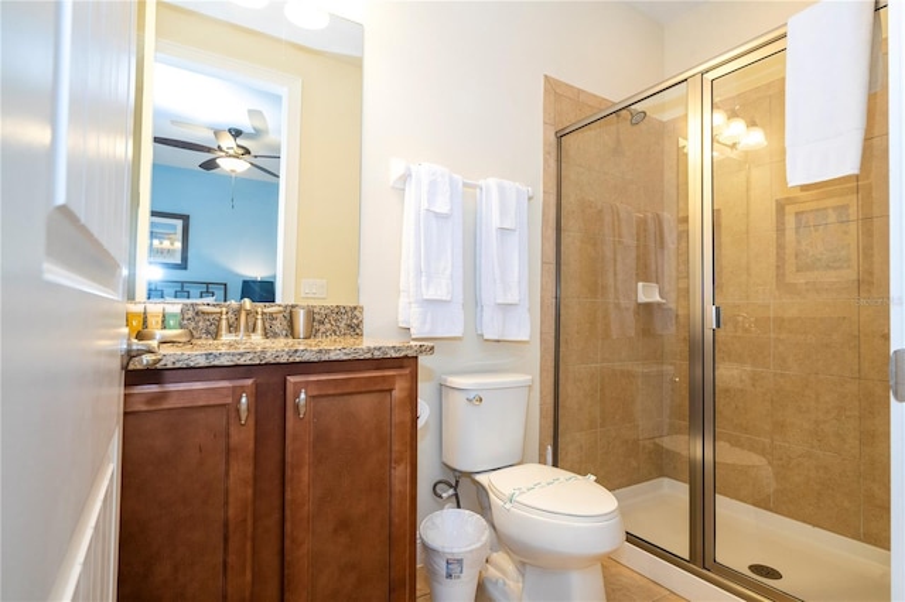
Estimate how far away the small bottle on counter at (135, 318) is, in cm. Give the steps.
Edges: (135, 302), (133, 338)
Real size: about 10.8 cm
Size in pixels = sqrt((135 - 133)^2 + (338 - 302)^2) = 36 px
Focal length: about 450 px
Depth = focal length * real size / size in pixels = 450 * 10.8 / 36 = 135.0 cm
